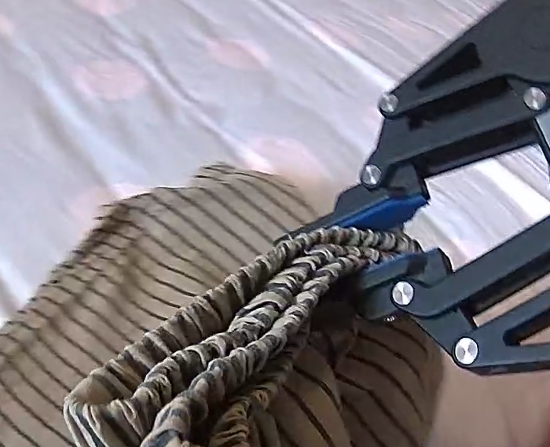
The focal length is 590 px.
Question: Please tell me whether pixel (446, 116) or pixel (287, 33) is farther from the camera.
Answer: Pixel (287, 33)

Question: Which of these is closer to the viewer: pixel (390, 283) or pixel (60, 112)?
Answer: Pixel (390, 283)

Question: For this image, determine the depth of pixel (369, 315).
Answer: 0.194 metres

Question: Estimate how far from the lens pixel (438, 281) is.
Answer: 0.180 metres

